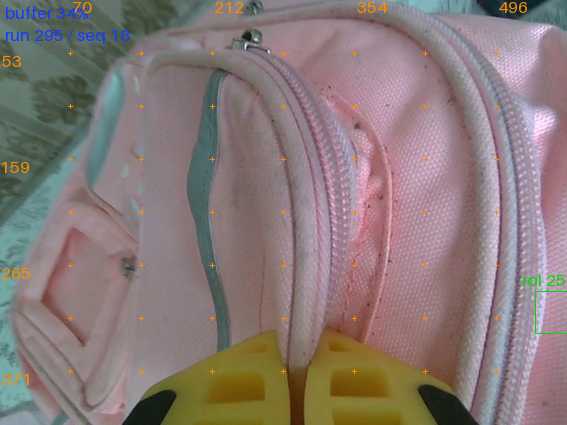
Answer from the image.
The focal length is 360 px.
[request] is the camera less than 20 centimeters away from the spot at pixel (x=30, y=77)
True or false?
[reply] False
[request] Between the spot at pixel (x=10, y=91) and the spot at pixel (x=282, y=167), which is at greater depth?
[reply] spot at pixel (x=10, y=91)
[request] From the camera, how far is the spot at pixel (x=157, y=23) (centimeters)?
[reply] 41.8
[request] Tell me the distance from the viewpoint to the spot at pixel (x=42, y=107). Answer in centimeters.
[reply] 40.4
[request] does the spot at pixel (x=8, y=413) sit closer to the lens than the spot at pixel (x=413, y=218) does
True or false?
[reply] False
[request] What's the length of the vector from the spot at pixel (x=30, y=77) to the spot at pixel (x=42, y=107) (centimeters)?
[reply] 3.9
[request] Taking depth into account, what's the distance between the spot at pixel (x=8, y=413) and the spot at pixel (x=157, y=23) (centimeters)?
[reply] 45.6
